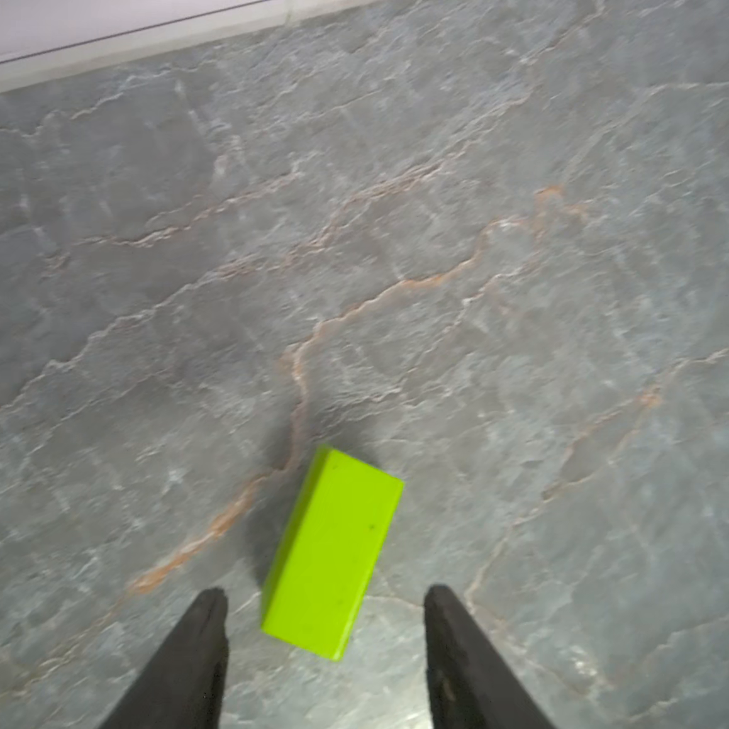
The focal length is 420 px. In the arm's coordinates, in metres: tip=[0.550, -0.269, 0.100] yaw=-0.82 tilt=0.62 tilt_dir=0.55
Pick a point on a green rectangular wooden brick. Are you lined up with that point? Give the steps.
Green rectangular wooden brick: at (314, 588)
Going straight down, the gripper lands at: (297, 553)
Error right in the picture ≈ 0.005 m
Error up in the picture ≈ -0.010 m
Picture right, in the arm's axes = (cos(yaw), sin(yaw)) = (cos(-0.82), sin(-0.82)) = (0.682, -0.731)
Picture up, in the arm's axes = (-sin(yaw), cos(yaw)) = (0.731, 0.682)
Move = error right · picture right + error up · picture up = 0.005 · (0.682, -0.731) + (-0.010) · (0.731, 0.682) = (-0.004, -0.010) m
Goal = tip + move = (0.550, -0.269) + (-0.004, -0.010) = (0.546, -0.279) m
Length of the move = √((-0.004)² + (-0.010)²) = 0.011 m
Lined up (within 0.02 m)? 0.011 < 0.02, so yes
